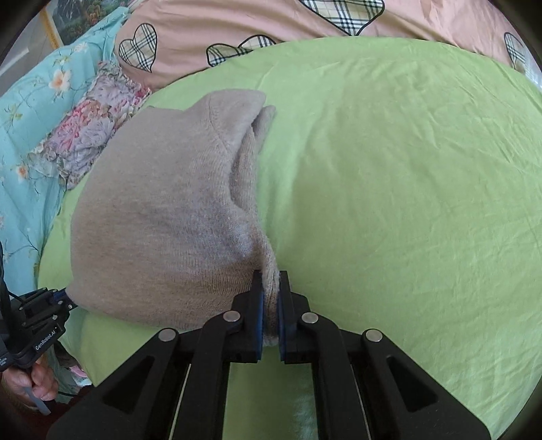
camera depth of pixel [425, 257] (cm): 8.9
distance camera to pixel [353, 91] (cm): 23.6
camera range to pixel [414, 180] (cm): 12.0
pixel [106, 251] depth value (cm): 12.4
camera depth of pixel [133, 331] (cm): 12.6
